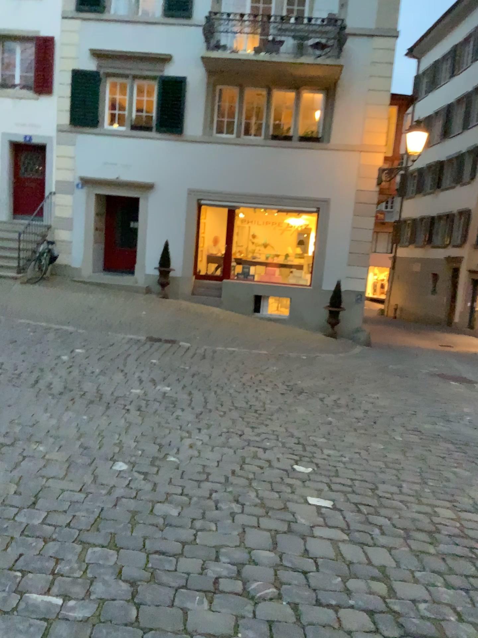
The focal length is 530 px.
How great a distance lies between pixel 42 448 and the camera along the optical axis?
128 inches

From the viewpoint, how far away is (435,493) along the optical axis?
11.8ft

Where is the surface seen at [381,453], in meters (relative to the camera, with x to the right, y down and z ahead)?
(1.15, 1.14, 4.26)

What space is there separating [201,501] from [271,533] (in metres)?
0.44

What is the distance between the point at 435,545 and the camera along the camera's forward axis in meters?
2.82

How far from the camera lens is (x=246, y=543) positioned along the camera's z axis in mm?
2531

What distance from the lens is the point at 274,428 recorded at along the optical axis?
4.51m

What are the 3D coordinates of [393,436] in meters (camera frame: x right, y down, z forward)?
(1.40, 1.12, 4.80)

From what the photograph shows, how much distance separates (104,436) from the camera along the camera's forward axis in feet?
12.0

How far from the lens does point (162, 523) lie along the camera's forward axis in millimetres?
2590

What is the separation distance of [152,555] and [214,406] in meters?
2.61

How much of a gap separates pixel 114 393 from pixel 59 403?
0.63 meters

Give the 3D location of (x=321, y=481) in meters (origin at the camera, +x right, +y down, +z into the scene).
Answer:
(0.54, 1.11, 3.48)

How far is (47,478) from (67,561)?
775 millimetres

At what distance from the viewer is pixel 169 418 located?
14.2ft

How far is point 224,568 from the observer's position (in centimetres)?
230
